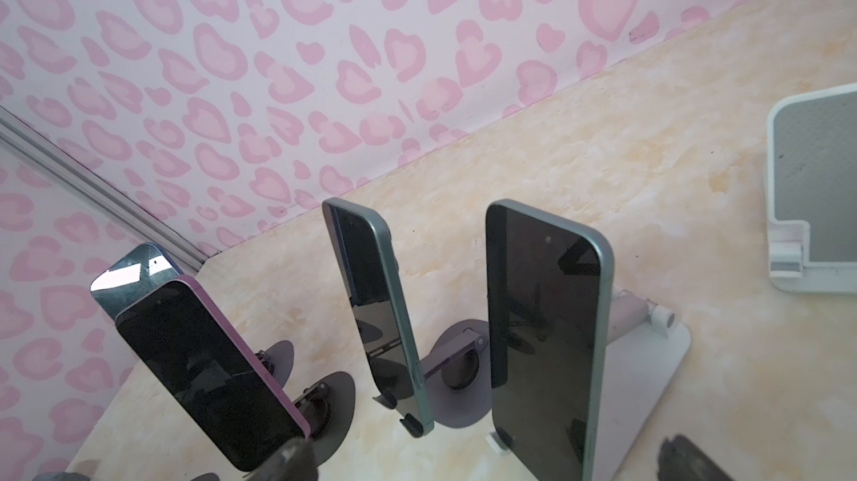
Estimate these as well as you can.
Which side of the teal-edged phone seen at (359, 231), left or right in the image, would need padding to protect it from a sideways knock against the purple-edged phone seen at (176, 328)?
Left
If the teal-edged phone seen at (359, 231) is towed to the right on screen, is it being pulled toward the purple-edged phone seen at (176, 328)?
No
